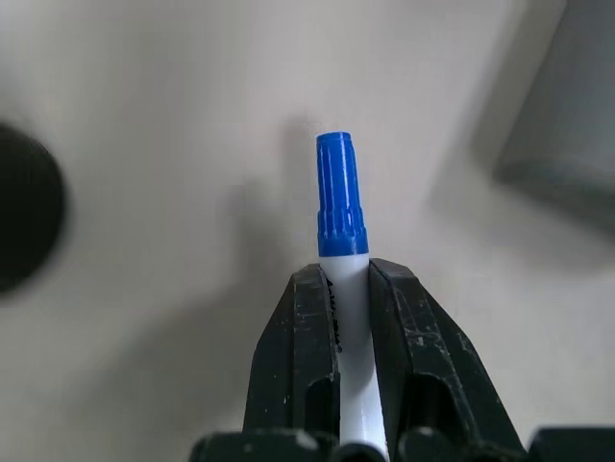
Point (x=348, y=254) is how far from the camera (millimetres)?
~94 millimeters
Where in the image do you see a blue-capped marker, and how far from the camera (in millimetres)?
(x=342, y=203), 96 millimeters
